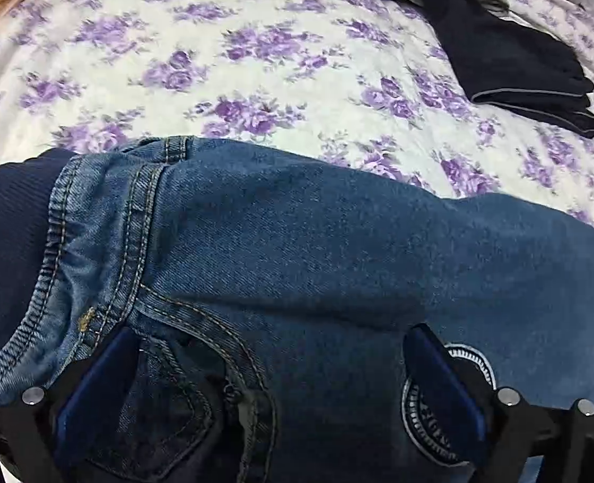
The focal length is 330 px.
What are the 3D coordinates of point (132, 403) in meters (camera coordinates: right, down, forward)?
(-0.053, 0.055, 0.089)

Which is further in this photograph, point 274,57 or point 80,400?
point 274,57

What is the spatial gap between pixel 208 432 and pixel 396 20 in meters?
0.418

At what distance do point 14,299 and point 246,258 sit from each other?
8.2 centimetres

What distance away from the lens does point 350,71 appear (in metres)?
0.221

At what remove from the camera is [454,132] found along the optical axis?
22.7 cm

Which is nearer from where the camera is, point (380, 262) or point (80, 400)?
point (80, 400)

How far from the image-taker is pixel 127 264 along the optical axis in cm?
9.1

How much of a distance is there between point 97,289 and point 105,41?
25.3 centimetres

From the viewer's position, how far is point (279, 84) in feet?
0.675

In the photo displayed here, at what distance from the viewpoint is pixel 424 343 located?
0.094m

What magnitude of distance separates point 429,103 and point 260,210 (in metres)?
0.210

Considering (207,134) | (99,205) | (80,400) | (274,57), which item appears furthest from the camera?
(274,57)

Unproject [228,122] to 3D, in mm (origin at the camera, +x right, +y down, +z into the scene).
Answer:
(-41, -73, 186)

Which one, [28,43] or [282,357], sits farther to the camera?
[28,43]

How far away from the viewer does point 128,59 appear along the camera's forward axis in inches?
8.06

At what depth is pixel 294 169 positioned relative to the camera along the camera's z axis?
103 millimetres

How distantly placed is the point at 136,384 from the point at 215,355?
0.101 ft

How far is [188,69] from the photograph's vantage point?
0.206 m

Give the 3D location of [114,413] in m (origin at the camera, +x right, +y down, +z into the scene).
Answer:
(-0.053, 0.052, 0.077)

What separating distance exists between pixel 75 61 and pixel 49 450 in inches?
11.20

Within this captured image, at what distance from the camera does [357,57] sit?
23.3cm

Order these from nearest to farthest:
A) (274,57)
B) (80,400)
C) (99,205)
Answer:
(80,400) → (99,205) → (274,57)
